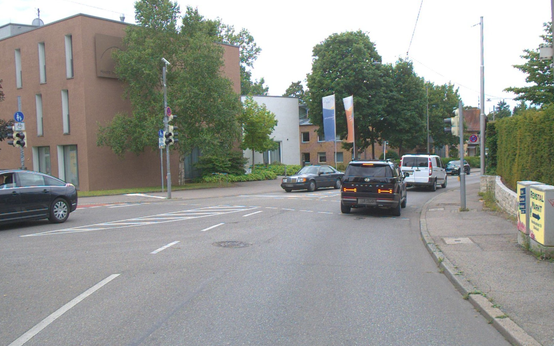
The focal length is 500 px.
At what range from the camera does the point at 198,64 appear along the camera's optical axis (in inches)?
1133

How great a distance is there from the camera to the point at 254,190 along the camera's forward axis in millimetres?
28214

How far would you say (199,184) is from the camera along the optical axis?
34.0m

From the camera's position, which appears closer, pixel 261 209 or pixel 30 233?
pixel 30 233

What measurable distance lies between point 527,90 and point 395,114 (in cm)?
3159

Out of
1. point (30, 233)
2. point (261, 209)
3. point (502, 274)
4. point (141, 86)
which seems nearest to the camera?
point (502, 274)

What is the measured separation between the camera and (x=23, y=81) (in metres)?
33.0

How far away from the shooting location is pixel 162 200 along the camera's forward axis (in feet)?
72.9

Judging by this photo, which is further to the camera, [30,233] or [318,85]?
[318,85]

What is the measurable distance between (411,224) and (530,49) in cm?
1218

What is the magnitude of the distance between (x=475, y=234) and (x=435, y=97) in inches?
2185

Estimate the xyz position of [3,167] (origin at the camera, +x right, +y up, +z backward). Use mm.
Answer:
(-19051, 392, -35339)

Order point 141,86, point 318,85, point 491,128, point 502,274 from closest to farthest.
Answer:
point 502,274 → point 491,128 → point 141,86 → point 318,85

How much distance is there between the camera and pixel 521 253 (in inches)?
331

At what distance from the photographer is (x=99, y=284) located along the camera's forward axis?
663 cm

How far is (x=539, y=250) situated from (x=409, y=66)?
47760mm

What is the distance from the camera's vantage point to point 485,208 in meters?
16.3

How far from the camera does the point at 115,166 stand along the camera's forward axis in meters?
31.4

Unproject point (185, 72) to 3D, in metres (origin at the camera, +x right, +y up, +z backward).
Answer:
(-5.34, 5.56, -29.38)

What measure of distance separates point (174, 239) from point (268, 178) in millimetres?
28352

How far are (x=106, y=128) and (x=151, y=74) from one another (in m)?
4.85

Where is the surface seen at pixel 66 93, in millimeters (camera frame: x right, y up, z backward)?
(-13074, 4691, -31492)

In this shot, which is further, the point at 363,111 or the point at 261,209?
the point at 363,111
